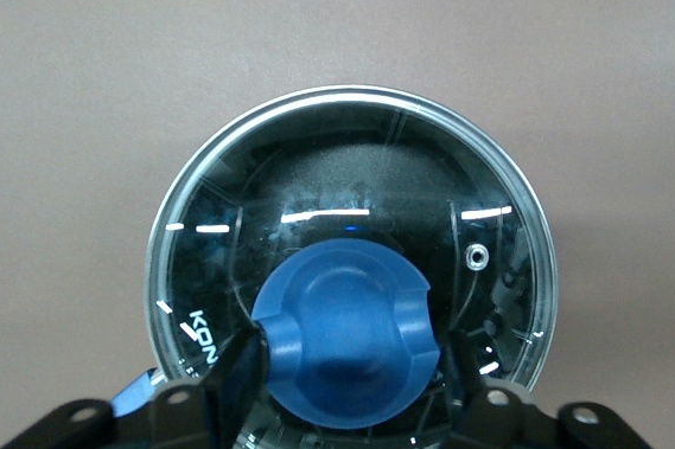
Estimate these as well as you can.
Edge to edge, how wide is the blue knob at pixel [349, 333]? I'd say 5.1 cm.
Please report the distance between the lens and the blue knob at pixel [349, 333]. The blue knob at pixel [349, 333] sits about 14.5 cm away.
